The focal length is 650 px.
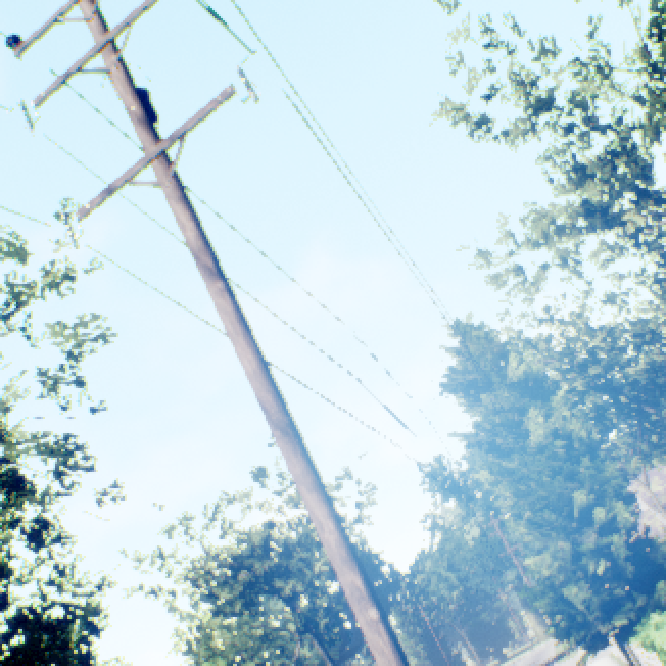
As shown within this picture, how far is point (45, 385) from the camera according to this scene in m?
20.4

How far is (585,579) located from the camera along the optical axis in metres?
23.2

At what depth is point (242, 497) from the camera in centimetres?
4511

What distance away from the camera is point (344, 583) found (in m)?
4.67

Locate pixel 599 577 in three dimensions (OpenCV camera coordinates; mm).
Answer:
(10231, 9334, 22853)

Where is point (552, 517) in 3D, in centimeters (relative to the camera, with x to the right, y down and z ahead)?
(872, 731, 2407)

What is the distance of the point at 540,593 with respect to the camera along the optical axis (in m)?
24.8

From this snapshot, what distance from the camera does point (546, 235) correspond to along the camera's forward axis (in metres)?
28.1

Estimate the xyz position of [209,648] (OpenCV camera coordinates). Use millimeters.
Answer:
(-13257, 35219, 71164)

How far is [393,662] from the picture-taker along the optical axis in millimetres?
4320

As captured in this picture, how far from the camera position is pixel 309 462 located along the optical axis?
203 inches

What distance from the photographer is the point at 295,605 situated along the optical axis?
48067 millimetres

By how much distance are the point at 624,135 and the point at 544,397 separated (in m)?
11.6
